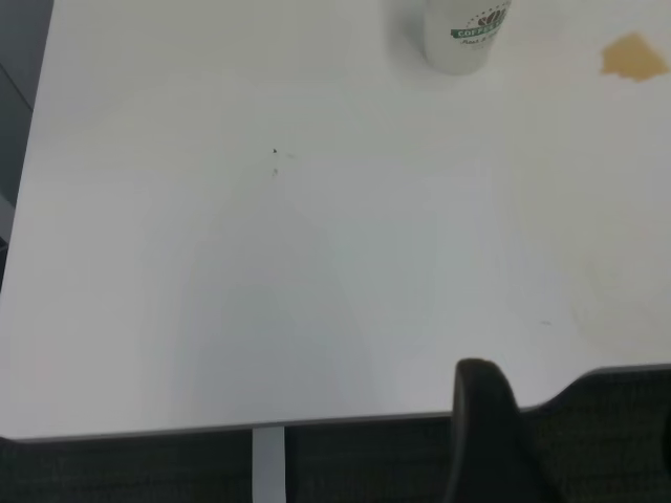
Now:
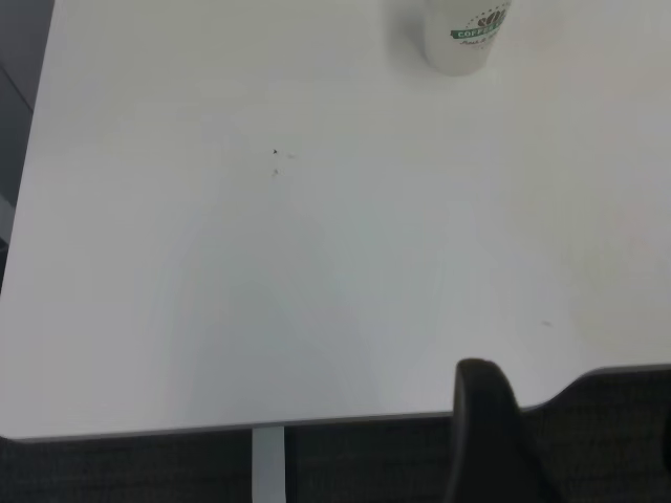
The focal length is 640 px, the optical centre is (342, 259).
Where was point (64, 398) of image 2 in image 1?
[63, 398]
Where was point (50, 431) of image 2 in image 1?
[50, 431]
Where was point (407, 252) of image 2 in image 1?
[407, 251]
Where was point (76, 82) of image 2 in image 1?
[75, 81]
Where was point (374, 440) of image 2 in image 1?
[374, 440]
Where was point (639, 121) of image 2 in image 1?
[639, 120]
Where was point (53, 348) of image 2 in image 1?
[53, 348]
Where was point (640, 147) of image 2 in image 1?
[640, 146]
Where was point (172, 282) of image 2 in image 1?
[172, 282]
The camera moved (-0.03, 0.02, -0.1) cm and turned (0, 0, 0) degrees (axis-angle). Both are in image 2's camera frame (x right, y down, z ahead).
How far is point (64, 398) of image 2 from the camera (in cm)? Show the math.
In image 1: (63, 398)
Lens distortion: small
With the camera's turn undone = (63, 398) rotated by (0, 0, 0) degrees = (63, 398)
Parallax in x = 63 - 64 = -1 px, too small to triangulate
Depth ≈ 47.8 cm
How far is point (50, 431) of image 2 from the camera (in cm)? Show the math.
In image 1: (50, 431)
Lens distortion: small
With the camera's turn undone = (50, 431) rotated by (0, 0, 0) degrees = (50, 431)
Parallax in x = 50 - 50 = 0 px, too small to triangulate
Depth ≈ 46.9 cm
